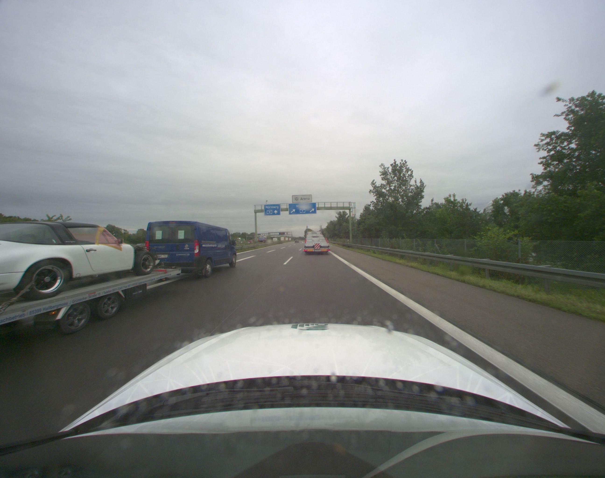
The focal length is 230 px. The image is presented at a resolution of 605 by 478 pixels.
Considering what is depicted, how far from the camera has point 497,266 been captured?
714 centimetres

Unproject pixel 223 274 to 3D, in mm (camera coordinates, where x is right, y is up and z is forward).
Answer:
(-3608, -1588, 9868)

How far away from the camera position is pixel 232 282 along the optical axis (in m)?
8.00

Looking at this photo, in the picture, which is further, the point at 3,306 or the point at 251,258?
the point at 251,258

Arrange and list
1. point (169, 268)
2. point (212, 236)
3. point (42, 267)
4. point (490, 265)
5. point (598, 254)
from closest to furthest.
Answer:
point (42, 267) → point (169, 268) → point (490, 265) → point (212, 236) → point (598, 254)

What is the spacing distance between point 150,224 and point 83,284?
10.3ft

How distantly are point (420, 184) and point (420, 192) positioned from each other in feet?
2.92

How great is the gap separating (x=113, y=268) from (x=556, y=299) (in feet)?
32.1

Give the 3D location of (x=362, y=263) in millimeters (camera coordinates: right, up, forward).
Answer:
(3347, -1538, 13562)

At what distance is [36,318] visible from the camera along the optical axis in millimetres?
3261

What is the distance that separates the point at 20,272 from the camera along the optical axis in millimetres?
3278

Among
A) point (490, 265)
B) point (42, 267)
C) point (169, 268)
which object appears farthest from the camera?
point (490, 265)

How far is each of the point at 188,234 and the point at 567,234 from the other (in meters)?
17.5

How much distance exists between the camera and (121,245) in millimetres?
6963

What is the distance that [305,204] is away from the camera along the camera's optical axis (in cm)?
4444

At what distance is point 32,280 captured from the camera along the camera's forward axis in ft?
11.3

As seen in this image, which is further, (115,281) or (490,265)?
(490,265)

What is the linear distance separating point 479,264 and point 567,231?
10.9 meters

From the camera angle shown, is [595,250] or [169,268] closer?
[169,268]

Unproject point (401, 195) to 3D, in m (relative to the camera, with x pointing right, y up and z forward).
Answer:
(11.85, 5.28, 28.38)

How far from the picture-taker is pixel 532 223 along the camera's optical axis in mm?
12135

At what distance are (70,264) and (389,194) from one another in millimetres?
28855

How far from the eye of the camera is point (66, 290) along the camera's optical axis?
4018 mm
